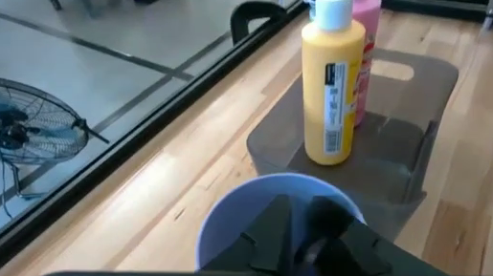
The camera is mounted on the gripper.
If the tall pink bottle at (369,2) slid a bit rightward in the camera's view, would the room between it and the gripper become larger or smaller?
Larger
Which of right or left would make the claim 'the tall pink bottle at (369,2) isn't on the gripper's ___' the truth, judging by the camera view?
Left
If the robot turned its wrist camera as little as possible so that the tall yellow-orange bottle at (333,34) ended up dead centre, would it turn left or right?
Right
